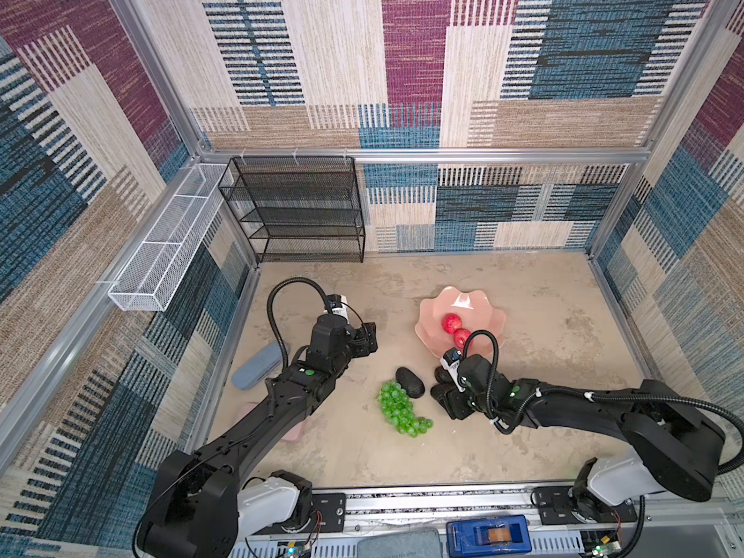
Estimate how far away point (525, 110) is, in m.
0.898
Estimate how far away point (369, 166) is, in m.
1.016
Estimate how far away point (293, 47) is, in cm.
77.3
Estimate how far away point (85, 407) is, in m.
0.621
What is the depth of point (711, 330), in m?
0.790
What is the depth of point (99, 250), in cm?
65.6
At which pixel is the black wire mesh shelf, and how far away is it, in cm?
(293, 209), 112.3 cm
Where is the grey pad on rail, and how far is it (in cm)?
(426, 544), 68.8 cm
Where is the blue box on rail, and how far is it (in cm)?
(508, 534), 67.3 cm
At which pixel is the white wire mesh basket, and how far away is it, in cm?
(147, 279), 71.8 cm
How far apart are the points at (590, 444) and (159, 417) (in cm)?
99.2
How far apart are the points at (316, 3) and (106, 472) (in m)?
0.987
